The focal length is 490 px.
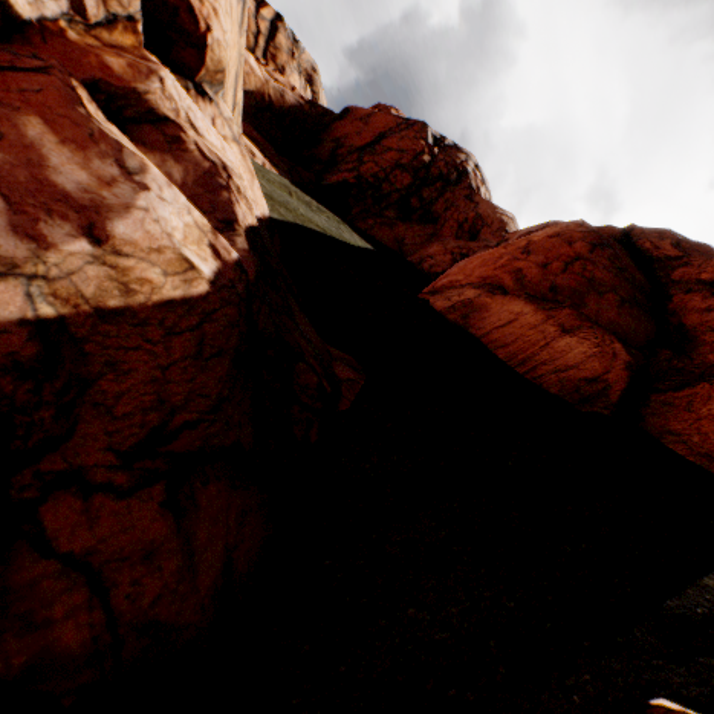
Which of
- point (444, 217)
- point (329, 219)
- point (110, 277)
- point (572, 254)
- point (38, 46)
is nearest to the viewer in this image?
point (110, 277)

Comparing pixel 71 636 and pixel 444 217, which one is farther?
pixel 444 217

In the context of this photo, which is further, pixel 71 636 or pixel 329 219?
pixel 329 219

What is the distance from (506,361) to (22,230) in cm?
1258

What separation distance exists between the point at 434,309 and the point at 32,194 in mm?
12104

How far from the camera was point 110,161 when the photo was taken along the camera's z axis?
6.83 metres

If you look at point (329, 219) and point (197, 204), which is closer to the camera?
point (197, 204)

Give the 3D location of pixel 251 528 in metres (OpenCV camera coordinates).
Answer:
(-1.48, 2.45, 6.96)

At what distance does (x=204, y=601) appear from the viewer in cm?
578

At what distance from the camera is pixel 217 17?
13.0m

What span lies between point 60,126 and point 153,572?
19.0ft

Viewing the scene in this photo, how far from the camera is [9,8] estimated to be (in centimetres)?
808

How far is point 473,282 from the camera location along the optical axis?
17.7 meters

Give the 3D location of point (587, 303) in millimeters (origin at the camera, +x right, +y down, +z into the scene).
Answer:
(7544, -1719, 15571)

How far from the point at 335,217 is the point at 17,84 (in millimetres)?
17990

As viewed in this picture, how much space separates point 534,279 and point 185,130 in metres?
11.5

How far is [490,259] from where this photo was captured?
1792 cm

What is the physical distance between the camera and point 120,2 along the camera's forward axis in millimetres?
10126

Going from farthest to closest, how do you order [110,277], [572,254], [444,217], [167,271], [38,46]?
[444,217], [572,254], [38,46], [167,271], [110,277]

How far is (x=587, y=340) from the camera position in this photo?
1428 centimetres

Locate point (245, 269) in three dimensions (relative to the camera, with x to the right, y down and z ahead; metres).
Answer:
(-1.71, -1.34, 7.84)

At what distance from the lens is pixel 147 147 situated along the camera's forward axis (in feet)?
27.9

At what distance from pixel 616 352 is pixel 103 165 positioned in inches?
528
